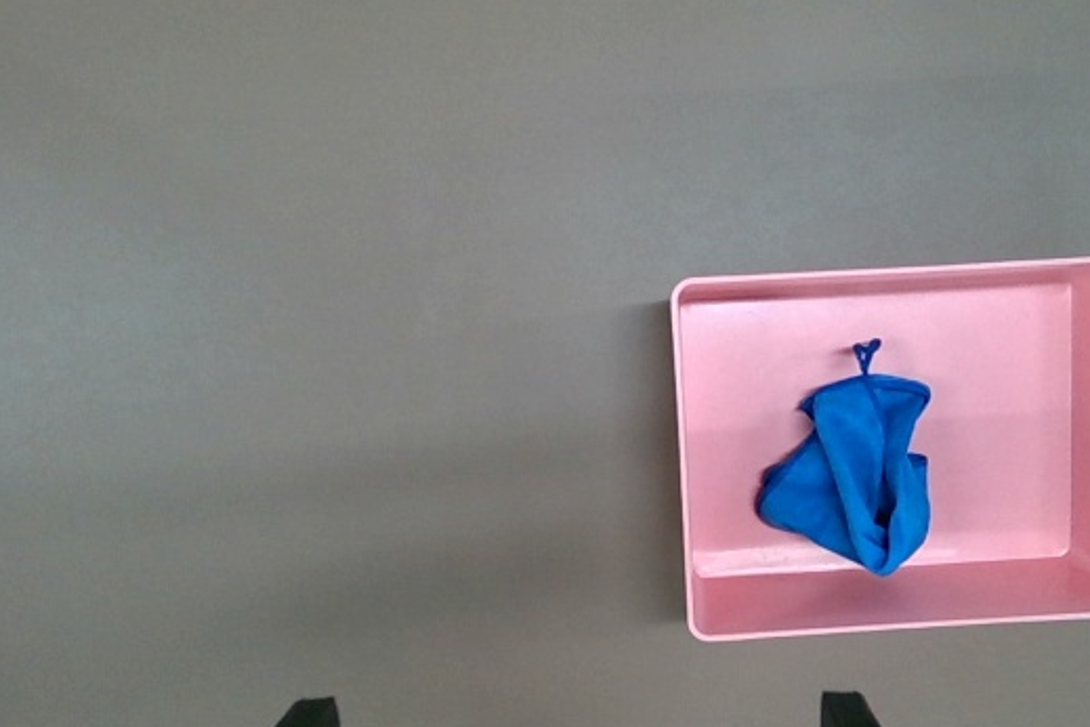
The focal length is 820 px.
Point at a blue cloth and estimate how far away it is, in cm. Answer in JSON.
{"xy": [851, 488], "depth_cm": 56.7}
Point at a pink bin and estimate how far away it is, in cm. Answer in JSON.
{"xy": [1038, 356], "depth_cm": 61.6}
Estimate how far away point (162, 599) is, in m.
0.644
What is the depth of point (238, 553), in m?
0.639
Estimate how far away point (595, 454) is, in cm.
62.9
